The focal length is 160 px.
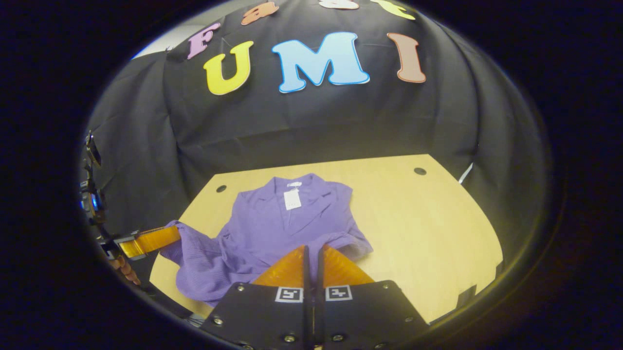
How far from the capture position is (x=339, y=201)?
0.41 metres

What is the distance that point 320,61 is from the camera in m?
0.42

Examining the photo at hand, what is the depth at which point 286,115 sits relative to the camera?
1.917 feet

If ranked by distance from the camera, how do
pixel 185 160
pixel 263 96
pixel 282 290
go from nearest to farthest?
1. pixel 282 290
2. pixel 263 96
3. pixel 185 160

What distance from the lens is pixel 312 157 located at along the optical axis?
0.69 meters

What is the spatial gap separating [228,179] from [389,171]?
27.86 inches

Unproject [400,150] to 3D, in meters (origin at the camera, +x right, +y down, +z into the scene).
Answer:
(0.398, -0.146, 0.622)

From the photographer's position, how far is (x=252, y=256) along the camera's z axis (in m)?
0.29

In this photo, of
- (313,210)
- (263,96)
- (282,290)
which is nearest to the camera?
(282,290)

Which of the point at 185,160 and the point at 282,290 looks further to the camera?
the point at 185,160

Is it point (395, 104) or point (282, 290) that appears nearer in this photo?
point (282, 290)

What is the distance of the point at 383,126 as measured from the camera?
56.3 centimetres

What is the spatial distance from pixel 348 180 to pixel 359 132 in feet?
0.77

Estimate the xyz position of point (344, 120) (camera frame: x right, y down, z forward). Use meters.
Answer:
(0.126, -0.264, 0.568)

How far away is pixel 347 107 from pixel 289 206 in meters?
0.46

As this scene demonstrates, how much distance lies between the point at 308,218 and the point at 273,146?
1.394 ft

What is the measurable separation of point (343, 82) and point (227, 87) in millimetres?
518

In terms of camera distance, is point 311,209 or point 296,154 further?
point 296,154

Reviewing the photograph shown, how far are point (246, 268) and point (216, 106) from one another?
2.520 ft

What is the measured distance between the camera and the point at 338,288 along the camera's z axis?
72mm

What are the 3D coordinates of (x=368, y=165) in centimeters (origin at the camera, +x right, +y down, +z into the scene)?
(22.5, -6.3, 60.7)

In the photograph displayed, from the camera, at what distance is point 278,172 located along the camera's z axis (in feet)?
2.15

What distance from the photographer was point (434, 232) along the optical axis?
11.33 inches
